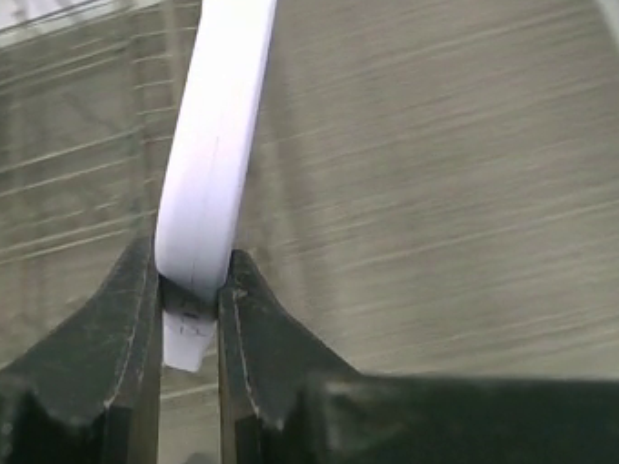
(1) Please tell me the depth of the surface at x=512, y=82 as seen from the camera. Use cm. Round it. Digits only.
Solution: 61
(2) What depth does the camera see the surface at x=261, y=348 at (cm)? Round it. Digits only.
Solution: 9
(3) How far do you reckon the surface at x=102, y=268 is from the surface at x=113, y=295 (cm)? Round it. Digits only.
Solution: 52
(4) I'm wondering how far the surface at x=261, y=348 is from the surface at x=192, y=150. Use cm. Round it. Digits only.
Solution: 4
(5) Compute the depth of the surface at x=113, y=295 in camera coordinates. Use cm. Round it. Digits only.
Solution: 10
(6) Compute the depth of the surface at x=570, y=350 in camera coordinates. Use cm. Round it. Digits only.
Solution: 53
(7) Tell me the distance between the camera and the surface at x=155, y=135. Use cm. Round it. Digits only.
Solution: 65
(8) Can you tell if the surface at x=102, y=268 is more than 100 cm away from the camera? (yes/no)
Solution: no
